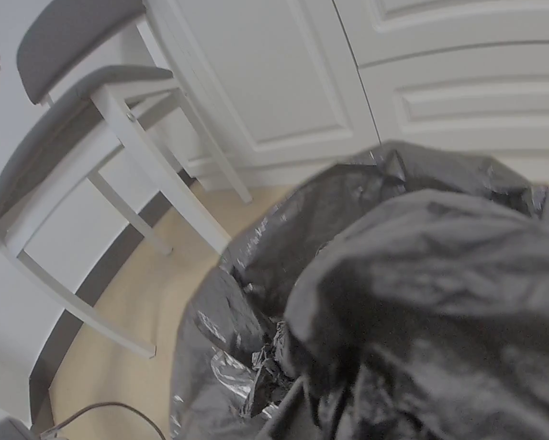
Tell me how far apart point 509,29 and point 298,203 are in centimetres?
36.9

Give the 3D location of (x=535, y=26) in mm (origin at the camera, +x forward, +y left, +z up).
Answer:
(148, -312, 264)

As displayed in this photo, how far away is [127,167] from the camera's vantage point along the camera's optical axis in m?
1.034

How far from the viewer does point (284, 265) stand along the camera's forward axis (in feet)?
0.581

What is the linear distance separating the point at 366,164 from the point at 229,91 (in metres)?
0.512

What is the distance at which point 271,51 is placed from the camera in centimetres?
42.9

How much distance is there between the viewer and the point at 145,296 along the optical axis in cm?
72.3

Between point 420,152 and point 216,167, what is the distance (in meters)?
0.780

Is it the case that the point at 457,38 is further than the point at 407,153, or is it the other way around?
the point at 457,38

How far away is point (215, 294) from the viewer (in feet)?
0.532

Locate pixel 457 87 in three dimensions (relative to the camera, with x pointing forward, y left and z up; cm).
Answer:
(28.3, -26.7, 21.1)

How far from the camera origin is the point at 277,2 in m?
0.350

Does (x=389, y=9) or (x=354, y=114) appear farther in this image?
(x=354, y=114)

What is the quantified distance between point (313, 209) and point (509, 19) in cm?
36.7

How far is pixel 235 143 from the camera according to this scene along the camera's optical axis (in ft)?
2.297

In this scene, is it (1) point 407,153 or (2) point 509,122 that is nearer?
(1) point 407,153

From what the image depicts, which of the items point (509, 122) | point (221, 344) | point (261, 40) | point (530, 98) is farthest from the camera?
point (261, 40)

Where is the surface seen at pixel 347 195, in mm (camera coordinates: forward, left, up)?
(171, -52, 18)

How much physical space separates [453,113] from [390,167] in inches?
11.64

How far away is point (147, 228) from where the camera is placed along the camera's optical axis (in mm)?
766

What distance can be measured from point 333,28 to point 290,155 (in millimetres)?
322

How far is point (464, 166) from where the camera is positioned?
11.5 cm

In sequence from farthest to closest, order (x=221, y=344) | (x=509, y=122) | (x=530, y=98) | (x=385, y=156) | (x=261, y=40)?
(x=261, y=40) → (x=509, y=122) → (x=530, y=98) → (x=385, y=156) → (x=221, y=344)
